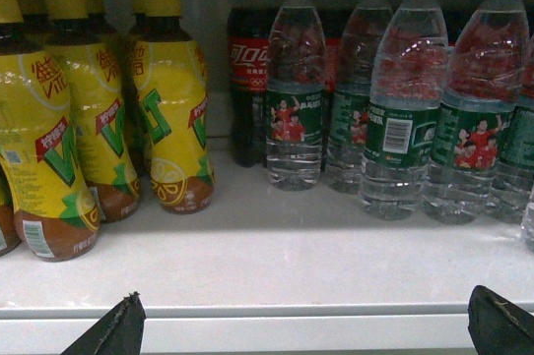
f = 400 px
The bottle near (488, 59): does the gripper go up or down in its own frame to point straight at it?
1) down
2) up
2)
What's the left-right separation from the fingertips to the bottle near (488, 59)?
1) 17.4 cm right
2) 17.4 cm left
1)
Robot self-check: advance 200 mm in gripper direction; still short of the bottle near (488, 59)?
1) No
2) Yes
2)
